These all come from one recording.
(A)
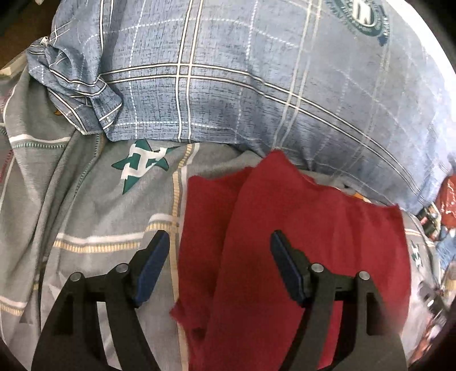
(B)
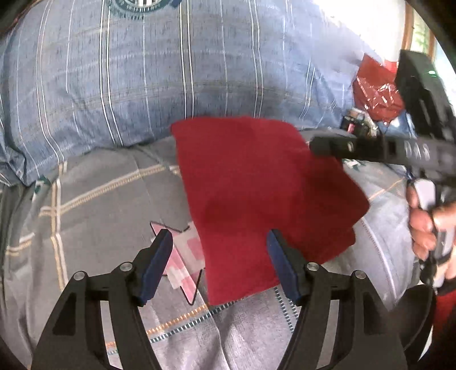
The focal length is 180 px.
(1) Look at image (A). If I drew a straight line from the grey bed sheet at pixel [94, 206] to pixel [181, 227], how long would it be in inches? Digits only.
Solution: 4.3
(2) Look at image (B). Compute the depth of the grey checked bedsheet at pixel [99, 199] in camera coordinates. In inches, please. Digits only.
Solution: 8.1
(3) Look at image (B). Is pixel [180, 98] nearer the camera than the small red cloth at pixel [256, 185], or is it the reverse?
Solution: small red cloth at pixel [256, 185]
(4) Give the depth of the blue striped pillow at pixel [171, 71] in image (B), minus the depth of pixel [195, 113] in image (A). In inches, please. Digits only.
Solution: 1.5
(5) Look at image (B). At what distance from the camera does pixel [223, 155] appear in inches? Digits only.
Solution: 8.4
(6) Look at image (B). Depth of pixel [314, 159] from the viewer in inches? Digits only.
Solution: 7.8
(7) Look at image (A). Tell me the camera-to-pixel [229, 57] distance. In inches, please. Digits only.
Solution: 6.7
